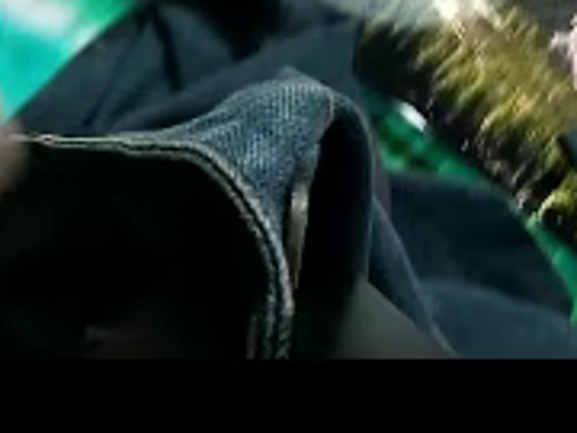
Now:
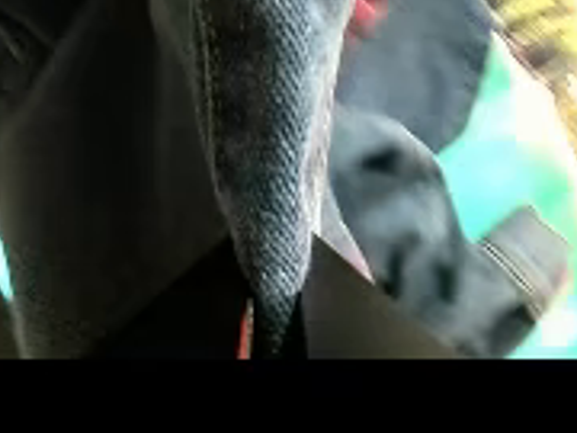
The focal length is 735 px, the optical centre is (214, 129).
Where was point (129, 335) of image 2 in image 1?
on the gripper
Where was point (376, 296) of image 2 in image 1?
on the gripper
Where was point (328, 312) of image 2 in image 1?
on the gripper
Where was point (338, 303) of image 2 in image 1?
on the gripper
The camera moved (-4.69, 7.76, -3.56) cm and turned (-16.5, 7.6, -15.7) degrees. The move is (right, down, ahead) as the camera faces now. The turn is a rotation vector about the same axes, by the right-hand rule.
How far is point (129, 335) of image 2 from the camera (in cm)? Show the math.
Same point in image 1: it moves with the camera, so can't triangulate
Depth by eye ~ 10.9 cm
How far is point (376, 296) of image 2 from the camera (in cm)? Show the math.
Same point in image 1: it moves with the camera, so can't triangulate
Depth by eye ~ 12.3 cm
